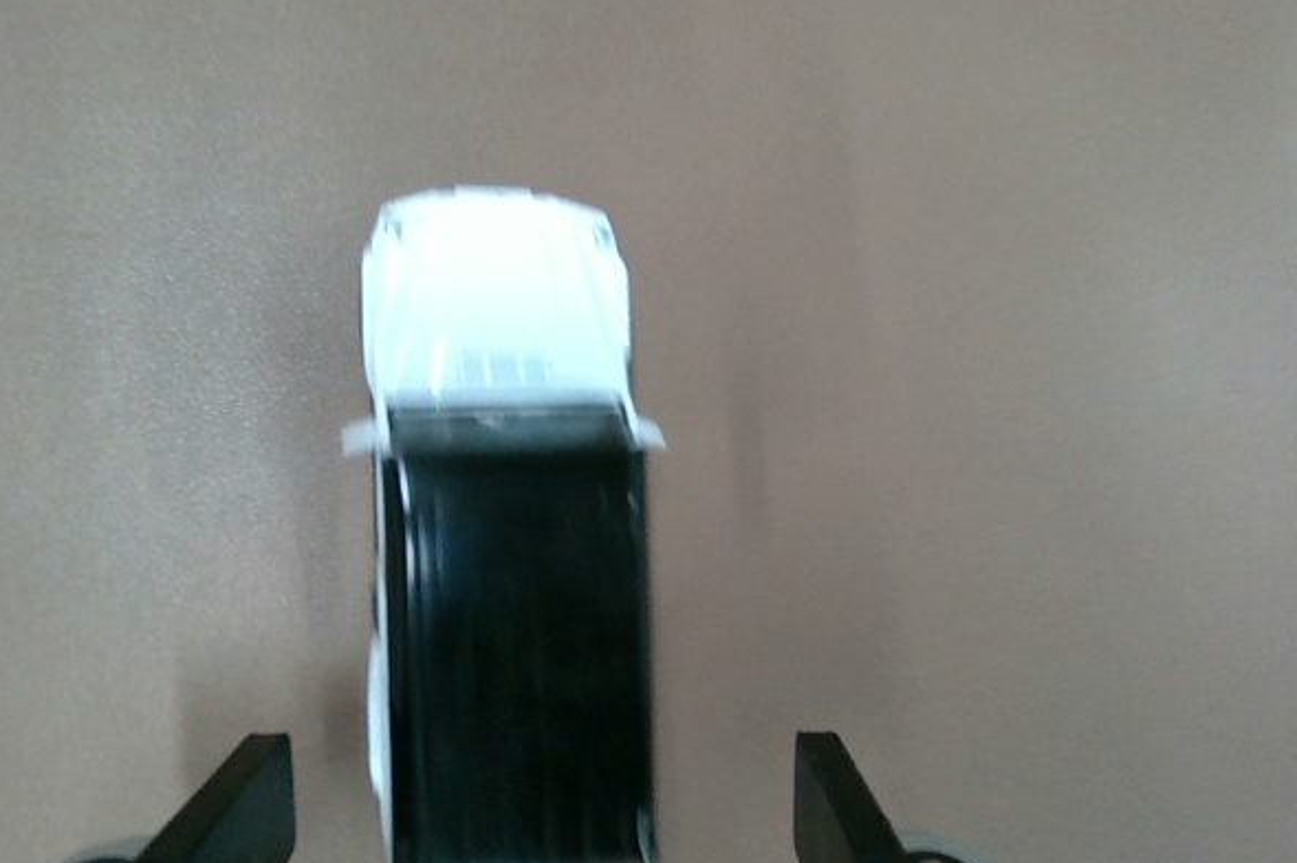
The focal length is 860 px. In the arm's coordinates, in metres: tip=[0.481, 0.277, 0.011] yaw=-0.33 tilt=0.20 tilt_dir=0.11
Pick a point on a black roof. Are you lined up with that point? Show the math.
Black roof: pixel (514, 639)
Where the gripper would land: (545, 748)
Error right in the picture ≈ -0.008 m
Error up in the picture ≈ 0.031 m
Picture right, in the arm's axes = (cos(yaw), sin(yaw)) = (cos(-0.33), sin(-0.33)) = (0.946, -0.324)
Picture up, in the arm's axes = (-sin(yaw), cos(yaw)) = (0.324, 0.946)
Move = error right × picture right + error up × picture up = -0.008 × (0.946, -0.324) + 0.031 × (0.324, 0.946) = (0.002, 0.032) m
New position = tip + move = (0.481, 0.277) + (0.002, 0.032) = (0.483, 0.309) m
Distance to move = √(0.002² + 0.032²) = 0.032 m
Lined up (within 0.02 m)? 0.032 ≥ 0.02, so no
